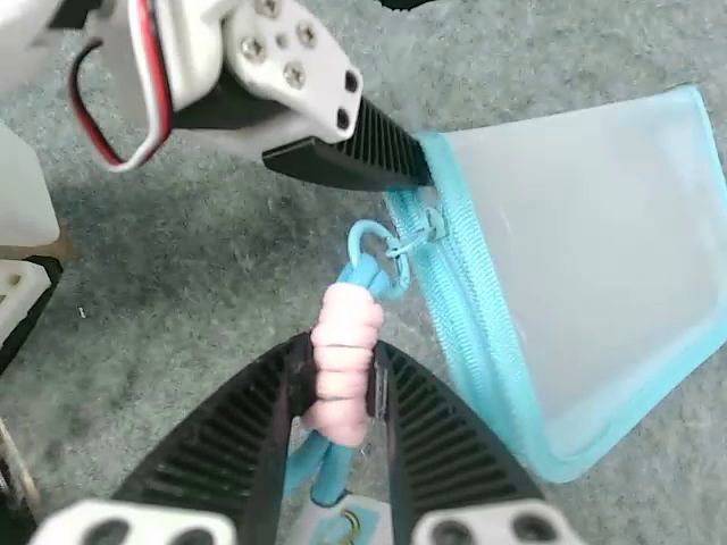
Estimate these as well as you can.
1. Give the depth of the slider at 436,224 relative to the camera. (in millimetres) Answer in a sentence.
It's 176 millimeters away.
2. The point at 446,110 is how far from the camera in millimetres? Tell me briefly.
273 millimeters from the camera.
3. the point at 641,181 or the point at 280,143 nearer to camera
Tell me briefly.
The point at 280,143, by the look of it.
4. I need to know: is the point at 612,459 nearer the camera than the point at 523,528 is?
No.
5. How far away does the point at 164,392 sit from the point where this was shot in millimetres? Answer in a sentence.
The depth is 228 millimeters.
